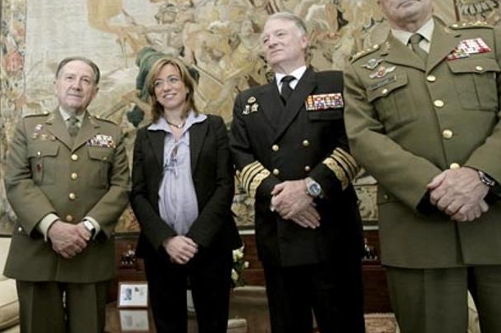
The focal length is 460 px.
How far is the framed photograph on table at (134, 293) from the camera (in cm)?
264.3
